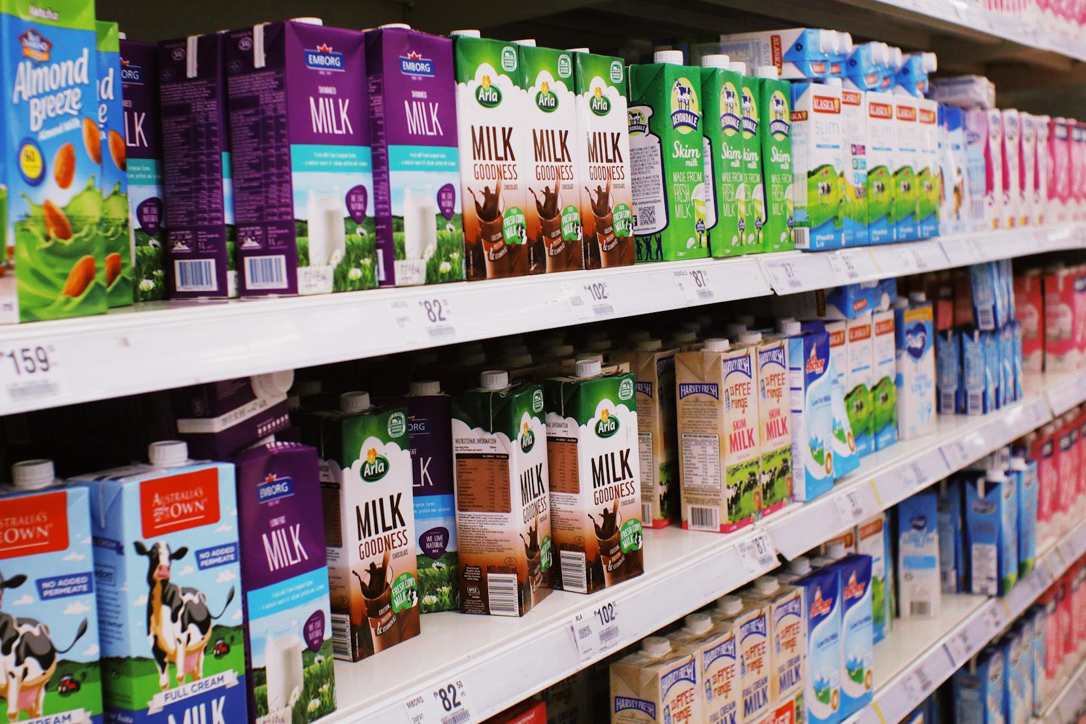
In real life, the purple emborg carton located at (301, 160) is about 200mm long.
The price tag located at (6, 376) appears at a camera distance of 997mm.
